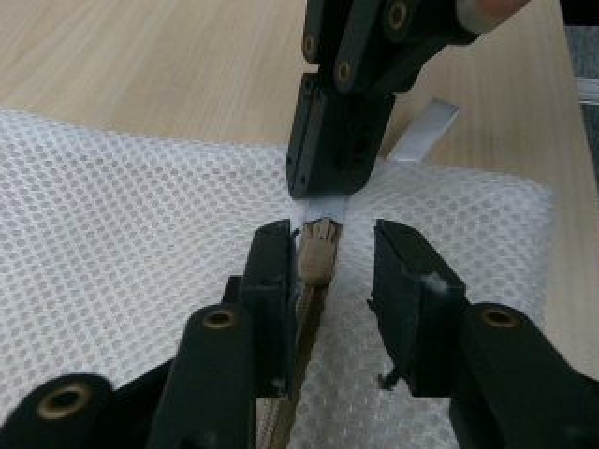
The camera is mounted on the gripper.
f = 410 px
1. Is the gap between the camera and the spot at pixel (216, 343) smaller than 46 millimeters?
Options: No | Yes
No
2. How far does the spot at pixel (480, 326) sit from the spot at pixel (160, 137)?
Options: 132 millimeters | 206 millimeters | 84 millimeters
132 millimeters
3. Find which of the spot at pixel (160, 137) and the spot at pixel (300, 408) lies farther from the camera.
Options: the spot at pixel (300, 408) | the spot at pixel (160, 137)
the spot at pixel (160, 137)
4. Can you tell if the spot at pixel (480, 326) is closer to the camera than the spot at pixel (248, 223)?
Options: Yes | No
Yes
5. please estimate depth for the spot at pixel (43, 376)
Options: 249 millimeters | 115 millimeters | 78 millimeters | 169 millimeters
115 millimeters
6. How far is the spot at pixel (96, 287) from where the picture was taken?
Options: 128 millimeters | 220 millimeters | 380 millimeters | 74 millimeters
128 millimeters
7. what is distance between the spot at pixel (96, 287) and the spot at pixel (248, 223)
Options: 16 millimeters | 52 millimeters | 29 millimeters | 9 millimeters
52 millimeters
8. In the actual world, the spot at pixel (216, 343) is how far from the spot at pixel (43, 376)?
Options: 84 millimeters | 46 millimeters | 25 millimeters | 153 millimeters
84 millimeters
